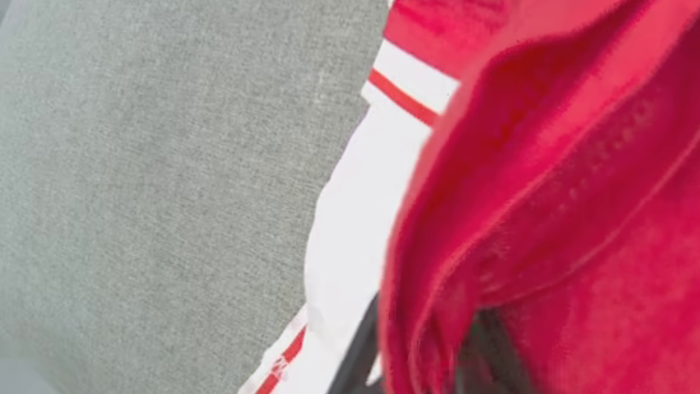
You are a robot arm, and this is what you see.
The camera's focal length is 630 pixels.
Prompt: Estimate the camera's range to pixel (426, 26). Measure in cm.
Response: I'd say 14.2 cm.

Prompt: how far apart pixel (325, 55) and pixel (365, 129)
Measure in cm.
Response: I'd say 6.8 cm.

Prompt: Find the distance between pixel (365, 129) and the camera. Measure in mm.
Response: 156 mm from the camera.

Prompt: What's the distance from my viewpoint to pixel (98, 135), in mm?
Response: Depth: 316 mm.

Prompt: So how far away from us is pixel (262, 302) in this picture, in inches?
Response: About 8.3 in.

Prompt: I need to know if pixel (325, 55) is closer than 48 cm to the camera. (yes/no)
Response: yes

